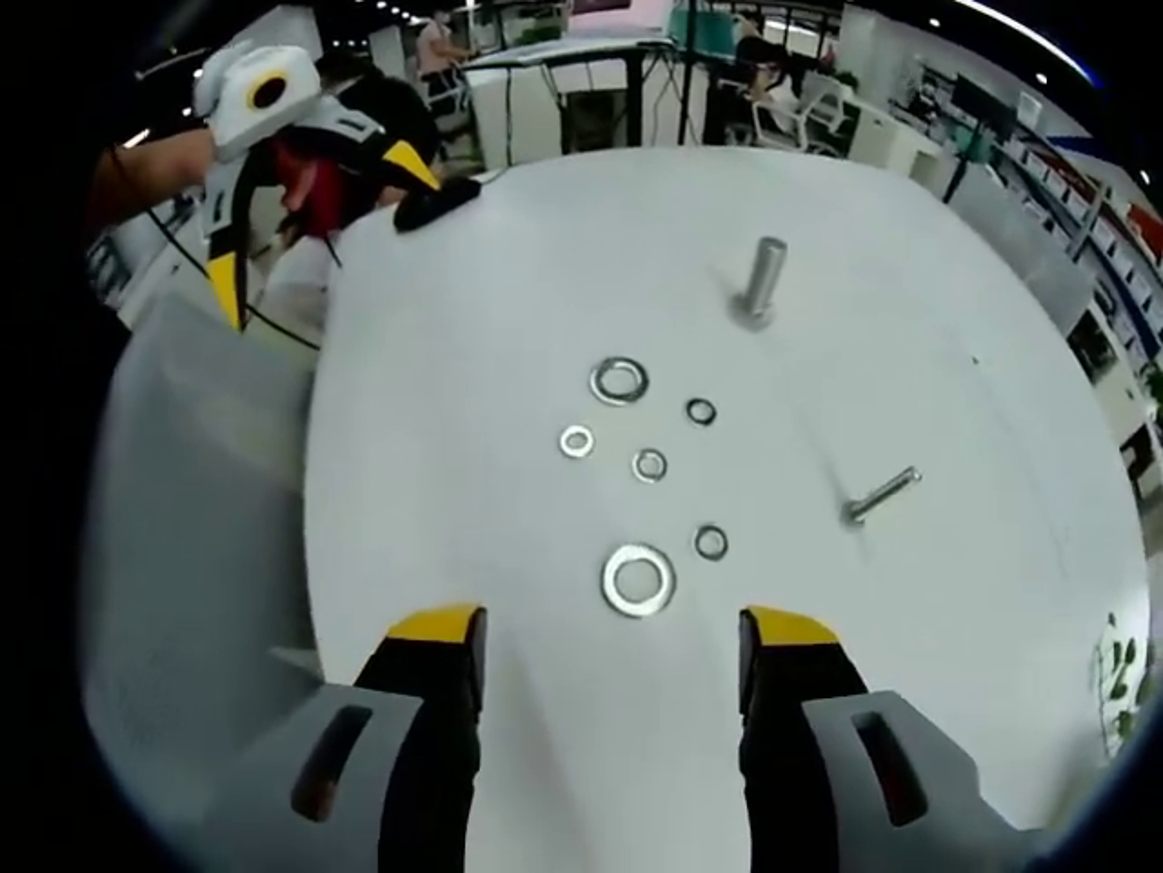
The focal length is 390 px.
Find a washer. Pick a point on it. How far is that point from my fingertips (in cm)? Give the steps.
Where the fingertips would meet: pixel (605, 621), depth ~ 12.5 cm
Washer: pixel (631, 553), depth ~ 17.9 cm
Forward = object depth - fingertip depth = 17.9 - 12.5 = 5.4 cm
Right of the fingertips ~ 1.4 cm
Down from the fingertips ~ -1.0 cm
Distance = sqrt(forward**2 + right**2 + down**2) = sqrt(5.4**2 + 1.4**2 + (-1.0)**2) = 5.7 cm
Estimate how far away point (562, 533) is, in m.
0.185
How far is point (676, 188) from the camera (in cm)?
35.9
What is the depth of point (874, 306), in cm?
26.4
